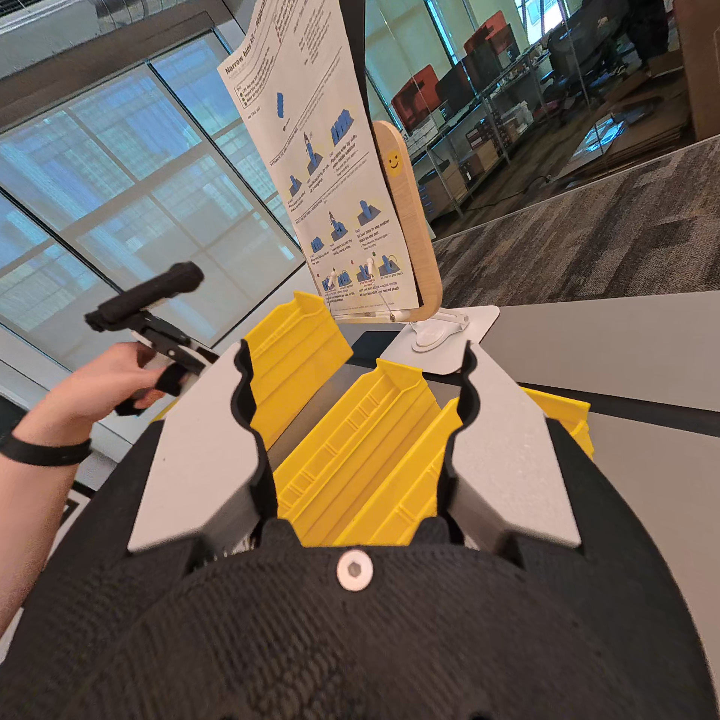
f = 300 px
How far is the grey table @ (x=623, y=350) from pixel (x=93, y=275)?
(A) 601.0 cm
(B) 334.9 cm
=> B
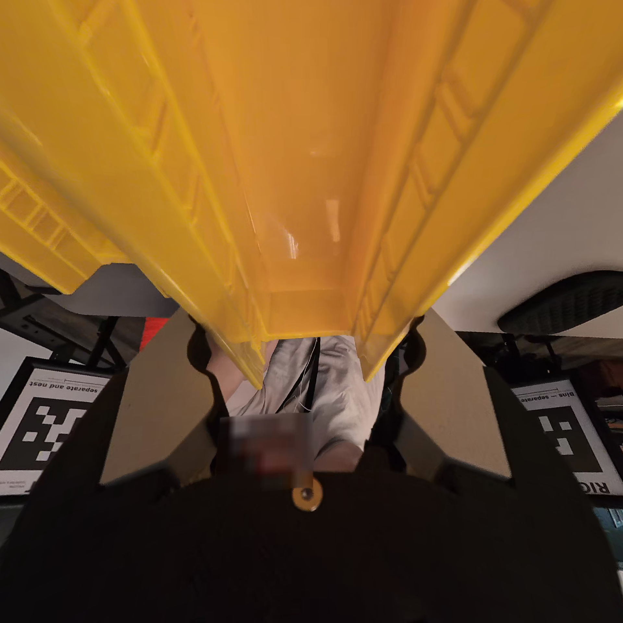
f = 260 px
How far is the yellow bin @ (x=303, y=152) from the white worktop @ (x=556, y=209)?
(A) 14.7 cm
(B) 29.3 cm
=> B
